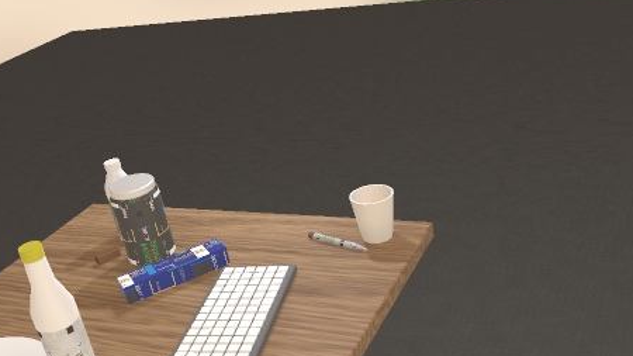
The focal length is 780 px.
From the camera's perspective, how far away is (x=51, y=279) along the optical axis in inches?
39.18

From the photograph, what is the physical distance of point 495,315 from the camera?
6.945ft

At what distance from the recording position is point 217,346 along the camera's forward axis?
3.542ft

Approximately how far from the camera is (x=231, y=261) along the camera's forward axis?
1.34 meters

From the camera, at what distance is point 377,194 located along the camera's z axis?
1.33 metres

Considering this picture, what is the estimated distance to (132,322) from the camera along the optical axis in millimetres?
1205

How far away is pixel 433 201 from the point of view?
9.160ft

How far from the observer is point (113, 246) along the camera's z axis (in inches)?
56.32

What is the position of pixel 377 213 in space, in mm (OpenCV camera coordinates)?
(99, 58, 1277)

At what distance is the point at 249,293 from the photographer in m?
1.20
